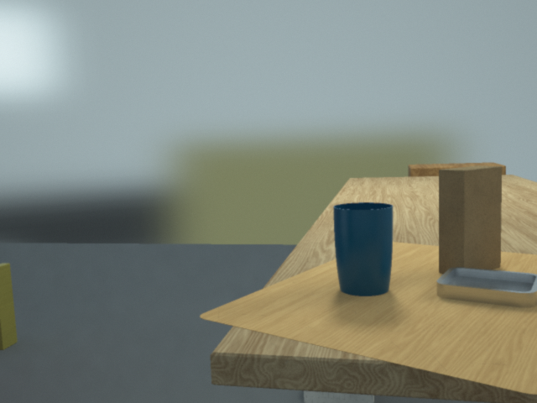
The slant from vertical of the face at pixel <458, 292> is 0 deg.
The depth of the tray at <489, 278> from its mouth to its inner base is 10 mm.
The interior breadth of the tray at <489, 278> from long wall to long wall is 76 mm.
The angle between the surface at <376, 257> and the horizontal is 87 deg.
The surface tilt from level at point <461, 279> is 2 deg.
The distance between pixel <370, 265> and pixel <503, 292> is 137 mm.
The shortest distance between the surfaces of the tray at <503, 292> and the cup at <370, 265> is 51 mm.
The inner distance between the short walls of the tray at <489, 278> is 90 mm.
